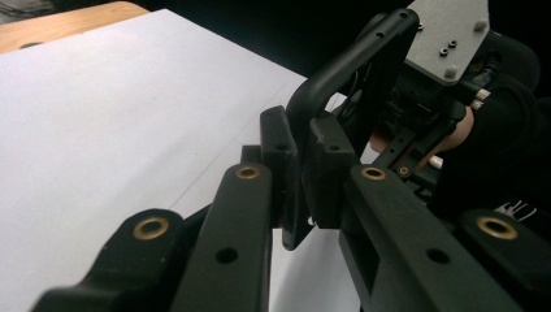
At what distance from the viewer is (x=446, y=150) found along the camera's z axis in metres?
0.261

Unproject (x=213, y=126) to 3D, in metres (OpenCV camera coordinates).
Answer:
(-0.079, -0.038, 0.370)

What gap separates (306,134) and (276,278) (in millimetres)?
189

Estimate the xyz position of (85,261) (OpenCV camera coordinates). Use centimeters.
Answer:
(-14.8, 8.3, 21.8)

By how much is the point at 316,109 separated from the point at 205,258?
0.234 feet

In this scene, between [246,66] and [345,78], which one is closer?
[345,78]

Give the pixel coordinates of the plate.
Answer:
[364,72]

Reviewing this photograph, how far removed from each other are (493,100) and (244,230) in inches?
10.39

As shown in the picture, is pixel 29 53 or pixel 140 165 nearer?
pixel 140 165

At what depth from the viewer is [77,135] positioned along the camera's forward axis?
29.7cm

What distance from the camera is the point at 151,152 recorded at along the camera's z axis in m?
0.311

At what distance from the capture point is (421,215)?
6.3cm

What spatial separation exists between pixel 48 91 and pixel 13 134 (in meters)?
0.075

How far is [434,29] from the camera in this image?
174mm

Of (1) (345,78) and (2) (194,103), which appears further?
(2) (194,103)

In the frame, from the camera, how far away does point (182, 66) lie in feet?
1.457

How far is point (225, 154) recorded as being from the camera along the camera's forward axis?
343mm

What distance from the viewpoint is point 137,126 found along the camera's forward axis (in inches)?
13.05
